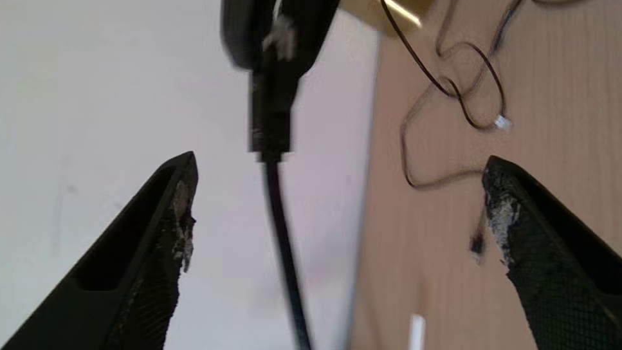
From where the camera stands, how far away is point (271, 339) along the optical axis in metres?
0.521

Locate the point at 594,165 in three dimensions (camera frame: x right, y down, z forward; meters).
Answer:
(0.260, -0.009, 0.384)

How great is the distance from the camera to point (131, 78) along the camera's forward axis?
482 millimetres

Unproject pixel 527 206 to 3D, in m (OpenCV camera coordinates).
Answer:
(0.051, 0.008, 0.099)

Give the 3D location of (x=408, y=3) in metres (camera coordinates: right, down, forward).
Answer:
(0.140, -0.247, 0.607)

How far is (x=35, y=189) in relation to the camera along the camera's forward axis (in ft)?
1.345

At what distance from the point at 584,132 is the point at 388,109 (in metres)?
0.293

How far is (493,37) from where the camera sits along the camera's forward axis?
20.51 inches

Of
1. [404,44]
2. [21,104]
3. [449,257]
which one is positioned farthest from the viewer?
[404,44]

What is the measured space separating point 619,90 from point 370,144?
1.110ft

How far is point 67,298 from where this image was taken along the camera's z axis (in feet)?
0.234

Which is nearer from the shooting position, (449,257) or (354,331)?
(449,257)

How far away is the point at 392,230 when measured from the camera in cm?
57.2

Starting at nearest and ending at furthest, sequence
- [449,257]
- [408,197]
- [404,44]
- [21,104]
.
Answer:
[21,104] < [449,257] < [408,197] < [404,44]

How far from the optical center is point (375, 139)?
0.654 metres

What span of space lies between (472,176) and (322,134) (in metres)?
0.224

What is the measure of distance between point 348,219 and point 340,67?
23.9 centimetres

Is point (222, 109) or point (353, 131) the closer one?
point (222, 109)

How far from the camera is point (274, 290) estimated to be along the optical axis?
53.3 cm

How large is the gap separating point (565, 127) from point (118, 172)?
1.543 ft

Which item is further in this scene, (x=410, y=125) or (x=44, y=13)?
(x=410, y=125)

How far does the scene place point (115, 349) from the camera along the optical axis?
0.067 metres
